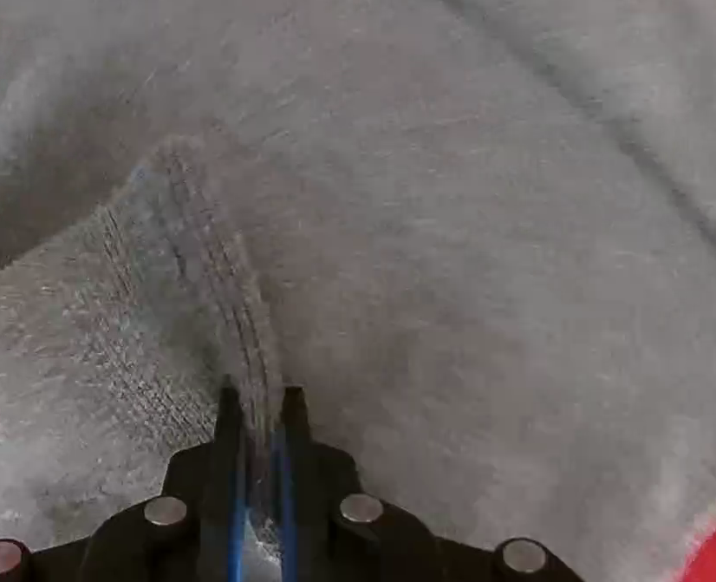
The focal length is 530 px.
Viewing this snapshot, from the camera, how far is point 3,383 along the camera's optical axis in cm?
10.8

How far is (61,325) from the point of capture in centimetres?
11.2

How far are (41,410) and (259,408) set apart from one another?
0.178 feet

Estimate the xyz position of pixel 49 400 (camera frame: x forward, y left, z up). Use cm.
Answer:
(10.9, 7.1, -2.6)

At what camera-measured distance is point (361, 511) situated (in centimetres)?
7.5

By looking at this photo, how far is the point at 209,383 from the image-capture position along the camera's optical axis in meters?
0.110

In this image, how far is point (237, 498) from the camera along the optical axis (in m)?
0.079

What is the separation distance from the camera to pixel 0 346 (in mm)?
110

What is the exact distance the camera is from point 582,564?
116 millimetres

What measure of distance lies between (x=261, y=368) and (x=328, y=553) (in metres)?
0.047

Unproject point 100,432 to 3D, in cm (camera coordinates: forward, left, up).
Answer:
(11.0, 5.8, -3.3)

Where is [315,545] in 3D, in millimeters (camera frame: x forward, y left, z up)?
(71, 5, -37)

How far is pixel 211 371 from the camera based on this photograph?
0.360 feet

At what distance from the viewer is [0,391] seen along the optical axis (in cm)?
10.7

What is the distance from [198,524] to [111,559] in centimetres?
1.5
